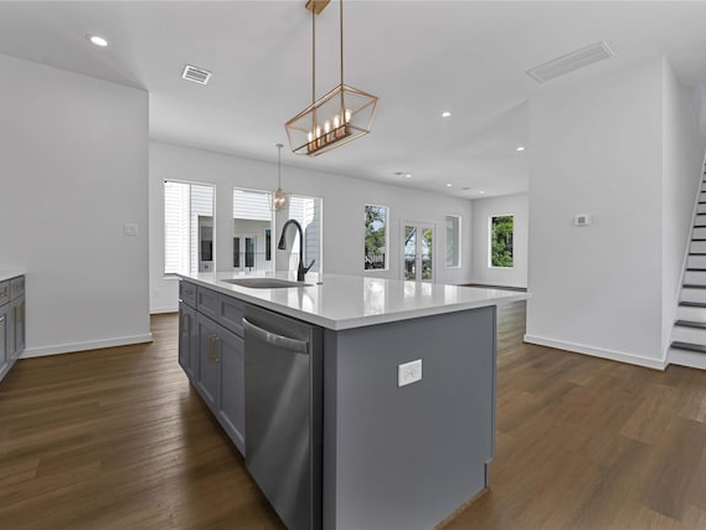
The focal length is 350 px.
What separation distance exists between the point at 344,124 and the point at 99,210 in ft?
10.1

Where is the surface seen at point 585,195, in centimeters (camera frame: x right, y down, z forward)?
(238, -71, 360)

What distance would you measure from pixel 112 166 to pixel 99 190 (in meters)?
0.29

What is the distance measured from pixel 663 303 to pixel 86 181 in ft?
18.8

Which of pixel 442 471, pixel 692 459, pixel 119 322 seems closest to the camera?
pixel 442 471

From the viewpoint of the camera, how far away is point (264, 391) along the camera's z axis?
1.42 metres

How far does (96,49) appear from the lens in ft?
10.3

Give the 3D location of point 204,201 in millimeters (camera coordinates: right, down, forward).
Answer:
(-2680, -1139, 6363)

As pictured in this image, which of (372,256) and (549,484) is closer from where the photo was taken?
(549,484)

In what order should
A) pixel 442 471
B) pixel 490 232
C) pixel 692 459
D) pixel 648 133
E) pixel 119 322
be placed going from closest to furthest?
pixel 442 471 → pixel 692 459 → pixel 648 133 → pixel 119 322 → pixel 490 232

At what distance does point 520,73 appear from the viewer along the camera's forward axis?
11.6 feet

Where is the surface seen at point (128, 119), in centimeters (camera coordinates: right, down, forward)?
(-247, -160, 390)

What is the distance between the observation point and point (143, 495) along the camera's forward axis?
1.53m

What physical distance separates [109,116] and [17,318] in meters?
2.20

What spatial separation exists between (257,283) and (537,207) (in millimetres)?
3200

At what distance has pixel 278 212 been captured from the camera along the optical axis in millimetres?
7157

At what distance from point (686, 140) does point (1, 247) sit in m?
7.29

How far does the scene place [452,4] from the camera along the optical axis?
2545 millimetres

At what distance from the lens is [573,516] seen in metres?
1.41

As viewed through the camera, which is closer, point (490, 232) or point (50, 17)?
point (50, 17)

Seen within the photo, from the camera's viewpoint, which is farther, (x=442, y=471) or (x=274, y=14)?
(x=274, y=14)

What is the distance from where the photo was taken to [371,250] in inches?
354

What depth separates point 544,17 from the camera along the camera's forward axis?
2680mm
